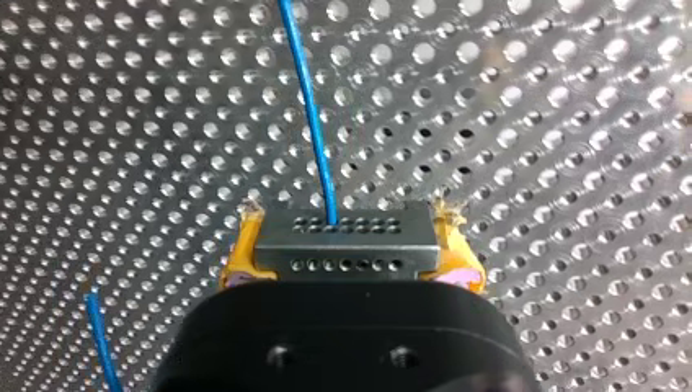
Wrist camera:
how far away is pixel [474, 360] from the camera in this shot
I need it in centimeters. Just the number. 6.9
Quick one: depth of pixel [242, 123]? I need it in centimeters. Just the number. 27.3
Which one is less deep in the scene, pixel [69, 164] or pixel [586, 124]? pixel [586, 124]
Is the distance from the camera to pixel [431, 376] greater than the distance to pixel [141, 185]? no
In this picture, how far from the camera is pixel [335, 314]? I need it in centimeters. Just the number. 7.8
